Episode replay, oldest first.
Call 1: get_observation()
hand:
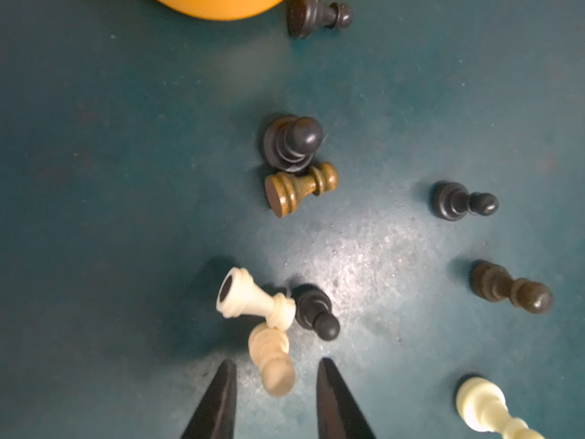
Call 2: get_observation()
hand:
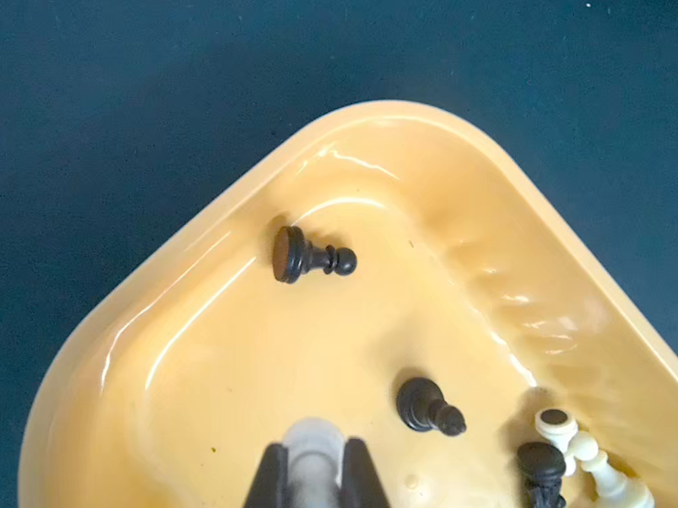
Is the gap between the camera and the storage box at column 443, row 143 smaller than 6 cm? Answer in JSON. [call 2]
{"value": false}
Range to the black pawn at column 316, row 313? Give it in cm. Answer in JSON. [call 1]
{"value_cm": 11.3}
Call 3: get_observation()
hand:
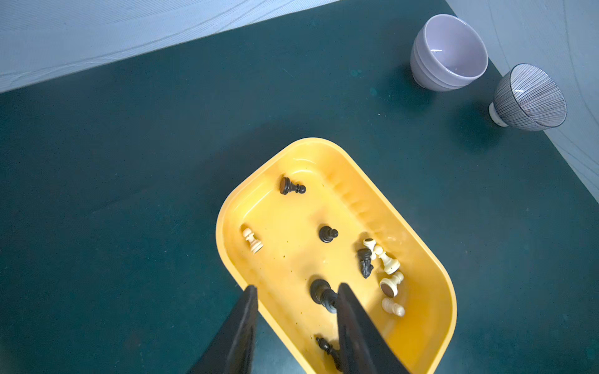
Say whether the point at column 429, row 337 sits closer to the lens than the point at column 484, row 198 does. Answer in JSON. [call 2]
{"value": false}
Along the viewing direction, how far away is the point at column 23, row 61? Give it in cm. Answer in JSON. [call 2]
{"value_cm": 17.2}
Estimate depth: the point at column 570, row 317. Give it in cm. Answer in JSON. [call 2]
{"value_cm": 16.3}
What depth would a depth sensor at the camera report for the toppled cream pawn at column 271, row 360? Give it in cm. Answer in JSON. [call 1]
{"value_cm": 10.2}
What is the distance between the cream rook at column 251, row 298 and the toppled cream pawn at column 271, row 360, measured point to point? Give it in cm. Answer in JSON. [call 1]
{"value_cm": 2.0}
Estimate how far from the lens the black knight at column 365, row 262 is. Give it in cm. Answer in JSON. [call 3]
{"value_cm": 25.9}
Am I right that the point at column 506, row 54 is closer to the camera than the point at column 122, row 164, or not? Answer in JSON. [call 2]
{"value": false}
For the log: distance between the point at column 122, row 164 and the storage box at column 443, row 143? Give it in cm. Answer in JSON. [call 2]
{"value_cm": 12.5}
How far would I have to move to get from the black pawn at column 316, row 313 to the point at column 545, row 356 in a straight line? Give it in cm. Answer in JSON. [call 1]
{"value_cm": 12.3}
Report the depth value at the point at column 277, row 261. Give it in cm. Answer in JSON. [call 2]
{"value_cm": 17.7}
